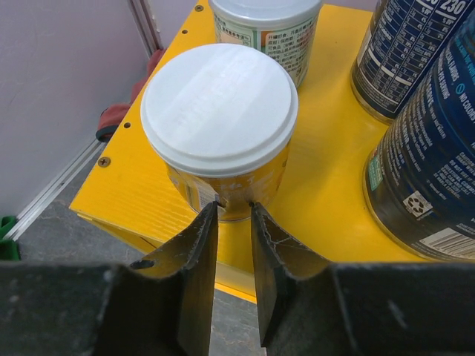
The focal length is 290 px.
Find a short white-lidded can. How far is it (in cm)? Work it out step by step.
Pixel: (220, 107)
Edges: (165, 163), (296, 89)
Size in pixels = √((296 - 165)² + (163 - 89)²) = 150 px
True size ≈ 5.9 cm
Depth = focal length × true size / size in pixels = 290 × 5.9 / 150 = 11.4 cm
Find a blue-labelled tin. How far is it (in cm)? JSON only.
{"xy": [410, 31], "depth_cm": 14.3}
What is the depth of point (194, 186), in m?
0.12
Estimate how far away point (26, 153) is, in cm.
56.4
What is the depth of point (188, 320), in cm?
6.1
